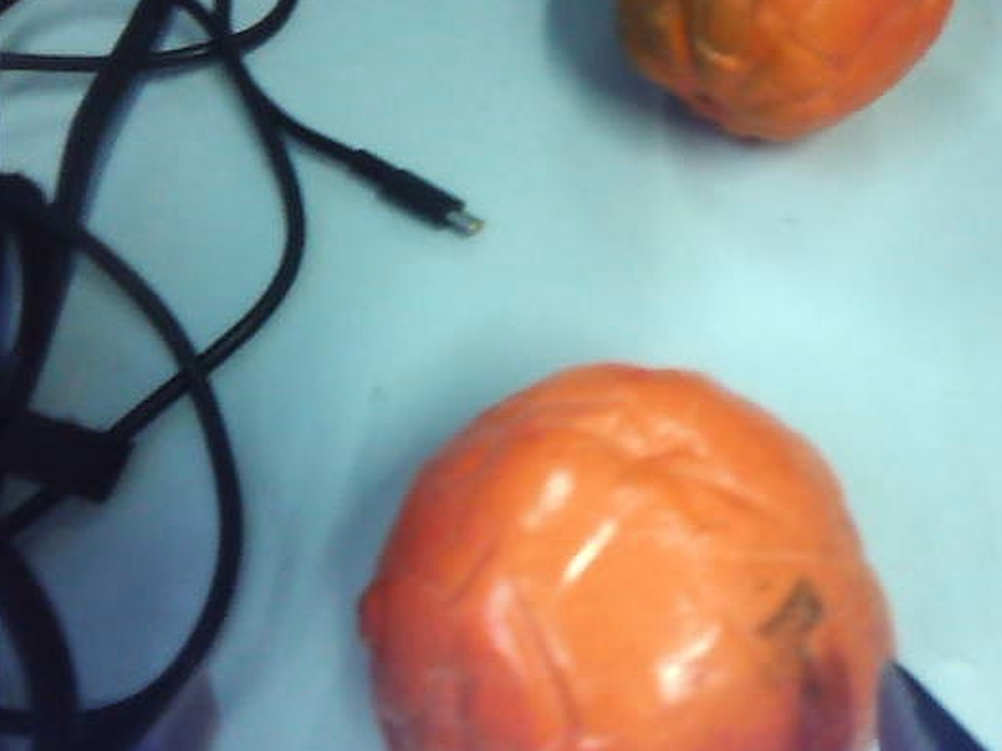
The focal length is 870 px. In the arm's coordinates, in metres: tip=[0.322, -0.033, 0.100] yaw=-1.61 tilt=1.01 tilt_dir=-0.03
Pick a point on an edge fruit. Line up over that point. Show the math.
Edge fruit: at (627, 585)
Going straight down, the gripper lands at: (543, 683)
Gap right in the picture ≈ 0.010 m
Gap up in the picture ≈ 0.010 m
Picture right, in the arm's axes = (cos(yaw), sin(yaw)) = (cos(-1.61), sin(-1.61)) = (-0.039, -0.999)
Picture up, in the arm's axes = (-sin(yaw), cos(yaw)) = (0.999, -0.039)
Move = gap right * picture right + gap up * picture up = 0.010 * (-0.039, -0.999) + 0.010 * (0.999, -0.039) = (0.010, -0.010) m
Target = tip + move = (0.322, -0.033) + (0.010, -0.010) = (0.332, -0.043) m
Distance to move = sqrt(0.010^2 + (-0.010)^2) = 0.014 m
Already lined up (within 0.02 m)? 0.014 < 0.02, so yes
